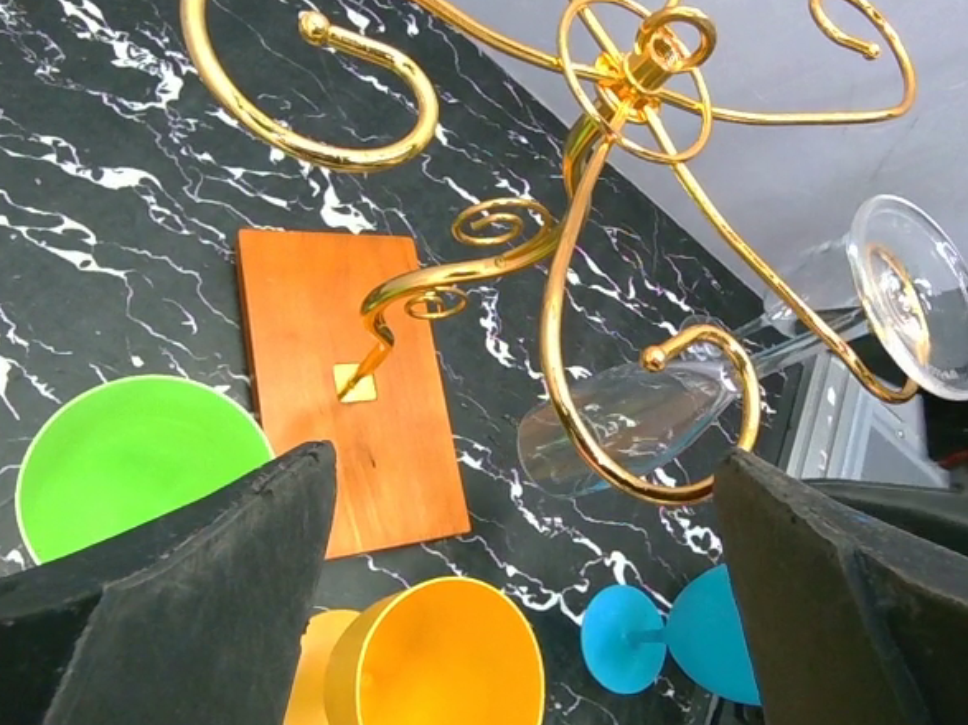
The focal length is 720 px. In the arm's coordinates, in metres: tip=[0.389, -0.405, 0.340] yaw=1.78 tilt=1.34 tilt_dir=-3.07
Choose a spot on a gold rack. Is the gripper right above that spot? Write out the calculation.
Gold rack: at (630, 74)
Spot straight below the gripper: (242, 603)
Gap right in the picture ≈ 0.031 m
Gap up in the picture ≈ 0.119 m
Picture right, in the arm's axes = (cos(yaw), sin(yaw)) = (cos(1.78), sin(1.78)) = (-0.208, 0.978)
Picture up, in the arm's axes = (-sin(yaw), cos(yaw)) = (-0.978, -0.208)
Move = gap right × picture right + gap up × picture up = 0.031 × (-0.208, 0.978) + 0.119 × (-0.978, -0.208) = (-0.123, 0.006) m
Target = tip + move = (0.389, -0.405) + (-0.123, 0.006) = (0.266, -0.399) m
Length of the move = √((-0.123)² + 0.006²) = 0.123 m
Lined up (within 0.02 m)? 0.123 ≥ 0.02, so no
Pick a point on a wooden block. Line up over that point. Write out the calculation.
Wooden block: at (310, 272)
Spot straight below the gripper: (242, 603)
Gap right in the picture ≈ 0.006 m
Gap up in the picture ≈ 0.204 m
Picture right, in the arm's axes = (cos(yaw), sin(yaw)) = (cos(1.78), sin(1.78)) = (-0.208, 0.978)
Picture up, in the arm's axes = (-sin(yaw), cos(yaw)) = (-0.978, -0.208)
Move = gap right × picture right + gap up × picture up = 0.006 × (-0.208, 0.978) + 0.204 × (-0.978, -0.208) = (-0.201, -0.037) m
Target = tip + move = (0.389, -0.405) + (-0.201, -0.037) = (0.188, -0.442) m
Length of the move = √((-0.201)² + (-0.037)²) = 0.204 m
Lined up before the move (within 0.02 m)? 0.204 ≥ 0.02, so no
